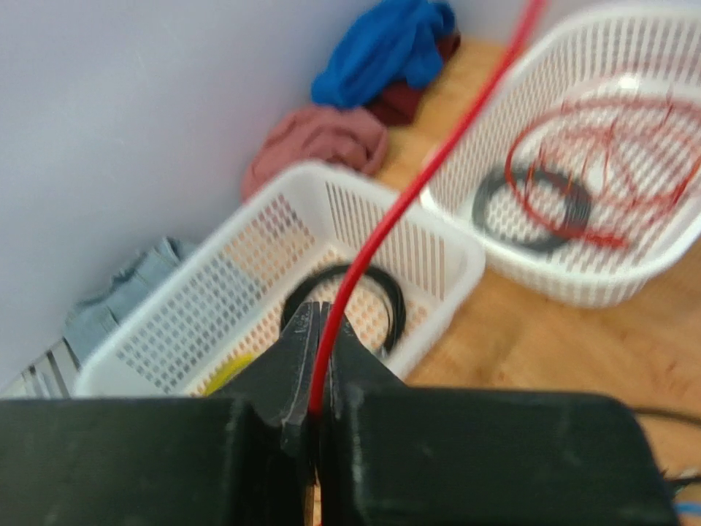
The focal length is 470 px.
(1) I'm trying to tell which is farther from the camera, the surface at column 390, row 75 or the surface at column 685, row 188.
Solution: The surface at column 390, row 75 is the more distant one.
(2) Which sits in front relative to the camera, the surface at column 421, row 33 or the surface at column 124, row 42?
Solution: The nearer one is the surface at column 124, row 42.
(3) What's the camera depth reading for the surface at column 160, row 250?
Solution: Maybe 24.7 inches.
(4) How far off is the surface at column 207, row 133 from whoever took this picture?
Solution: Close to 25.3 inches.
(5) I need the actual distance from the surface at column 160, row 250 to the surface at column 229, row 29, not the on-screen one.
Solution: I'd say 12.0 inches.
(6) Is the surface at column 229, row 29 nearer than 10 inches to the camera or not?
Solution: no
(7) In the actual world, the surface at column 124, row 42 is how far from the surface at column 685, row 188?
Solution: Around 24.3 inches.
